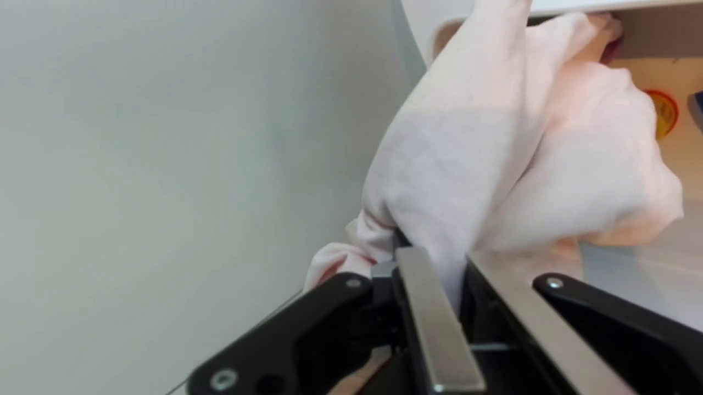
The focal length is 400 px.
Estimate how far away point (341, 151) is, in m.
0.767
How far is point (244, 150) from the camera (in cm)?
63.0
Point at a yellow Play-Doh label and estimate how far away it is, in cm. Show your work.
Location: (665, 105)
Edges: (660, 92), (669, 132)
Size in the image = √((669 − 660)² + (132 − 92)²) = 41 px
Actual size ≈ 4.1 cm
Depth = focal length × actual size ÷ size in the image = 400 × 4.1 ÷ 41 = 40.0 cm
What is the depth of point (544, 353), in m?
0.085
